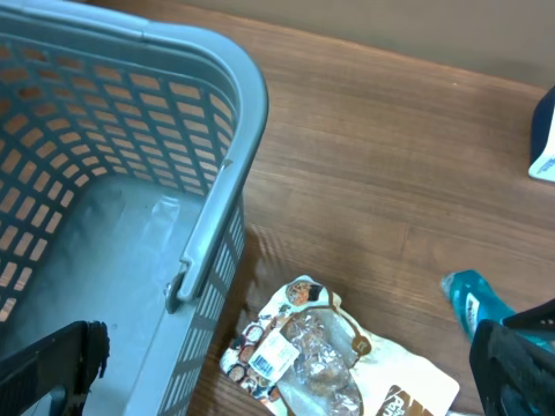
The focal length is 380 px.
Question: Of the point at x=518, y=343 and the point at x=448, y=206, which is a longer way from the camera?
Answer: The point at x=448, y=206.

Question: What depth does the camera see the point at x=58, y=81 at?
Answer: Roughly 34.6 centimeters.

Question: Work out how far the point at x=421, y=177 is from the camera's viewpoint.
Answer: Roughly 51.7 centimeters.

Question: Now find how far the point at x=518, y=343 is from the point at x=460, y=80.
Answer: Roughly 59.6 centimeters.

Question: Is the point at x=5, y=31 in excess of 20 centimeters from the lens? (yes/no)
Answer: Yes.

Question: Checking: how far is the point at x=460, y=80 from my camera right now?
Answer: Roughly 57.5 centimeters.

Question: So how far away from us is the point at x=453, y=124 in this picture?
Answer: Roughly 54.6 centimeters.

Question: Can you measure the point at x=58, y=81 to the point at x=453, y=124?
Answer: Roughly 50.3 centimeters.

